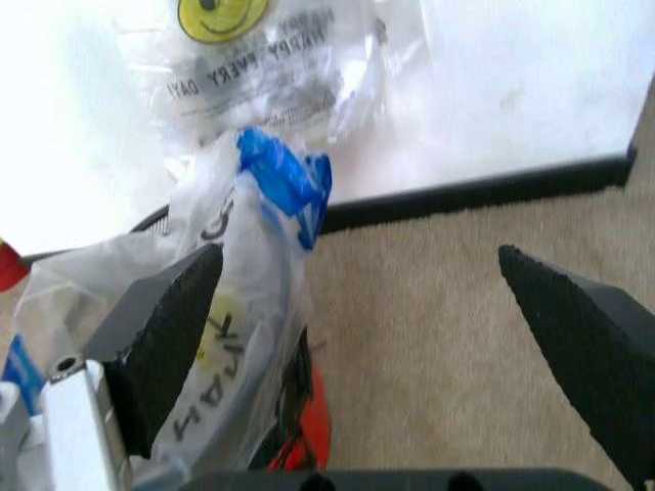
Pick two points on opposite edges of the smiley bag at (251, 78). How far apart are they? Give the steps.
True span ≈ 32.7 cm
Opposite edges: (133, 78), (381, 78)
Apparent span = 381 - 133 = 248 px
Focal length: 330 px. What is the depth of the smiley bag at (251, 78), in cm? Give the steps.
Depth = focal length × true span / apparent span = 330 × 32.7 / 248 = 43.5 cm
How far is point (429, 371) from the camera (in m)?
0.476
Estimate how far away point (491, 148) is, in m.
0.521
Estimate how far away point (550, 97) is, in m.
0.465
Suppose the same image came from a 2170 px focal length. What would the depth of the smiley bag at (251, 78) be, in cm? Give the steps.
Depth = focal length × true span / apparent span = 2170 × 32.7 / 248 = 286.1 cm
